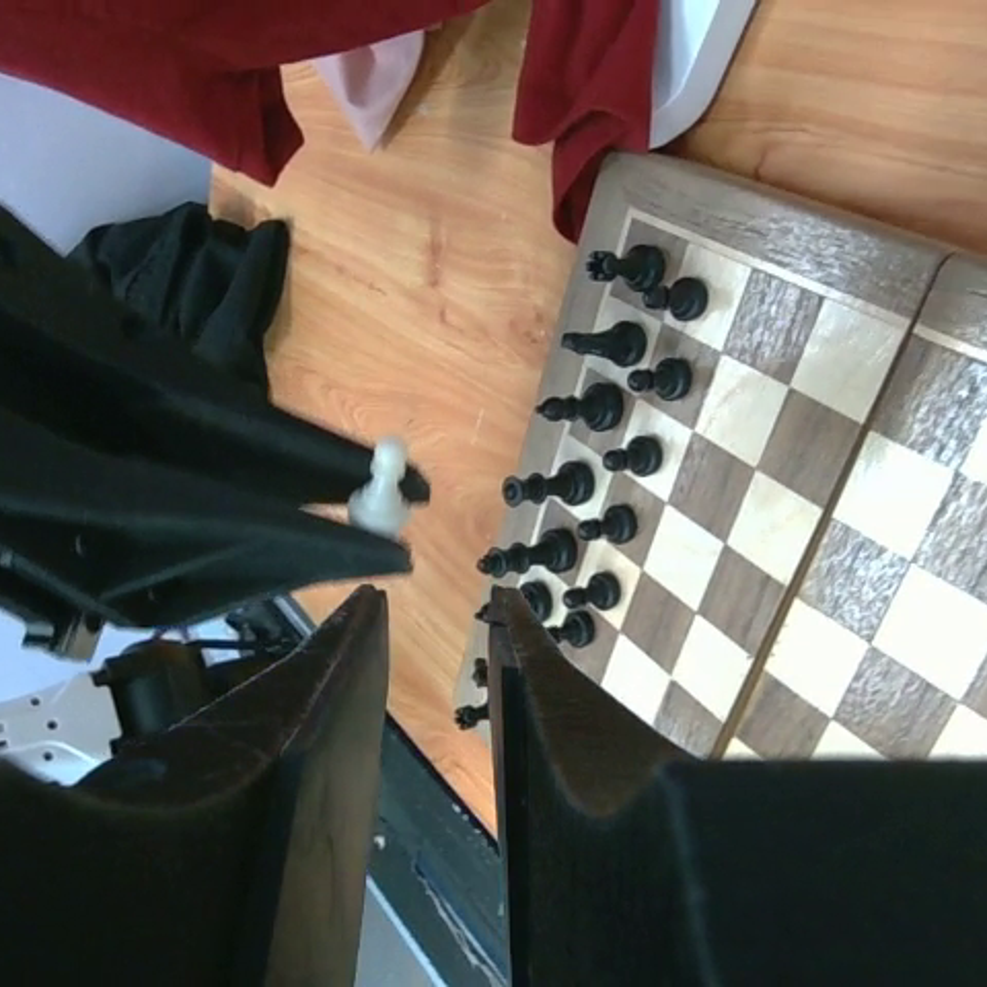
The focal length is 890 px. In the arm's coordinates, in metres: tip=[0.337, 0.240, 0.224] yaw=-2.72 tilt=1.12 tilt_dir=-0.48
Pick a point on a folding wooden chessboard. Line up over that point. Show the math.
Folding wooden chessboard: pixel (938, 399)
Going straight down, the gripper lands at: (928, 525)
Gap right in the image ≈ 0.002 m
Gap up in the image ≈ 0.037 m
Image right, in the arm's axes = (cos(yaw), sin(yaw)) = (cos(-2.72), sin(-2.72)) = (-0.912, -0.409)
Image up, in the arm's axes = (-sin(yaw), cos(yaw)) = (0.409, -0.912)
Move = gap right × image right + gap up × image up = 0.002 × (-0.912, -0.409) + 0.037 × (0.409, -0.912) = (0.013, -0.035) m
Goal = tip + move = (0.337, 0.240) + (0.013, -0.035) = (0.350, 0.205) m
Distance to move = √(0.013² + (-0.035)²) = 0.037 m
Lined up before the move (within 0.02 m)? 0.037 ≥ 0.02, so no
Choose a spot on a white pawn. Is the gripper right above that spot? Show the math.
White pawn: pixel (375, 504)
Going straight down, the gripper lands at: (928, 525)
Gap right in the image ≈ -0.067 m
Gap up in the image ≈ 0.010 m
Image right, in the arm's axes = (cos(yaw), sin(yaw)) = (cos(-2.72), sin(-2.72)) = (-0.912, -0.409)
Image up, in the arm's axes = (-sin(yaw), cos(yaw)) = (0.409, -0.912)
Move = gap right × image right + gap up × image up = -0.067 × (-0.912, -0.409) + 0.010 × (0.409, -0.912) = (0.065, 0.018) m
Goal = tip + move = (0.337, 0.240) + (0.065, 0.018) = (0.402, 0.258) m
Distance to move = √(0.065² + 0.018²) = 0.067 m
Lined up (within 0.02 m)? 0.067 ≥ 0.02, so no
